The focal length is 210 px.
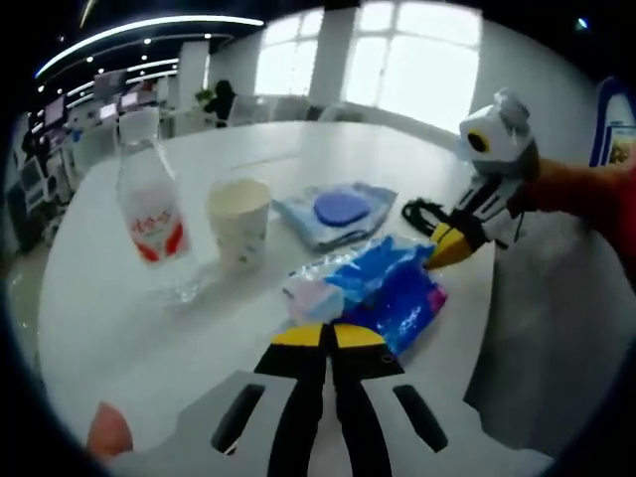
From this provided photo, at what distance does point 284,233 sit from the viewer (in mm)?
287

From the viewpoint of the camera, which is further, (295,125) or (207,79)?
(207,79)

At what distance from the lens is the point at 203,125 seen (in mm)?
2386

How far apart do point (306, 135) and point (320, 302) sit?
86.8 centimetres

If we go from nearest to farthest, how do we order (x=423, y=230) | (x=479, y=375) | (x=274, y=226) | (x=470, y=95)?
(x=479, y=375) → (x=274, y=226) → (x=423, y=230) → (x=470, y=95)

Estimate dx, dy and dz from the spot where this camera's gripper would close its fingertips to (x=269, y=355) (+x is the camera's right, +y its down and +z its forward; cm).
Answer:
(-2.1, 0.1, -4.8)

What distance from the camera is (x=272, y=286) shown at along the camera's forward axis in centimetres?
21.1

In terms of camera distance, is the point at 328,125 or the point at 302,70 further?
the point at 302,70

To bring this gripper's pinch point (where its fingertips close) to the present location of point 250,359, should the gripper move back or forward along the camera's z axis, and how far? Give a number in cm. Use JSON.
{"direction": "forward", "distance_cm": 2.1}

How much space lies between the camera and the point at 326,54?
7.641ft

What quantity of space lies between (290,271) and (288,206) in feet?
0.36

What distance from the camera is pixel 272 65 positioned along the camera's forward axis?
10.006 ft

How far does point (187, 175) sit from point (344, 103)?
9.448ft

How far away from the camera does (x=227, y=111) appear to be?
2173 mm

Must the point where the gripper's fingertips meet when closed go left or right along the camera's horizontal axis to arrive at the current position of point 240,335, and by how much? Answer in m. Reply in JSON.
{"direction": "left", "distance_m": 0.073}

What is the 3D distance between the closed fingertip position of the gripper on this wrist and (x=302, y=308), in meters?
0.01

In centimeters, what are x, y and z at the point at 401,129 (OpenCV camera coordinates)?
(94.2, -129.5, 229.5)

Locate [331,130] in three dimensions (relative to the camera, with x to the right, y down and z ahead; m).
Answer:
(0.027, -0.569, 1.075)

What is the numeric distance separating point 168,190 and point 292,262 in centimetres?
16.0

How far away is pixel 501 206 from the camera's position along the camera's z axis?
0.467ft

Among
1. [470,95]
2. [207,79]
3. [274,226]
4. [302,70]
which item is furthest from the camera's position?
[207,79]

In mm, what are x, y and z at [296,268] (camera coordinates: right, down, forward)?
(-34, 40, 237)

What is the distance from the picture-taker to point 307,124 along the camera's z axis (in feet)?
3.80

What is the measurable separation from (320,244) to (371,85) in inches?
113.86

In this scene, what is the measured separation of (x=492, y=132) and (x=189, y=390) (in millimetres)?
336

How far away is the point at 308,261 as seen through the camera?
0.25m

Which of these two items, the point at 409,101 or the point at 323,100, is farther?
the point at 323,100
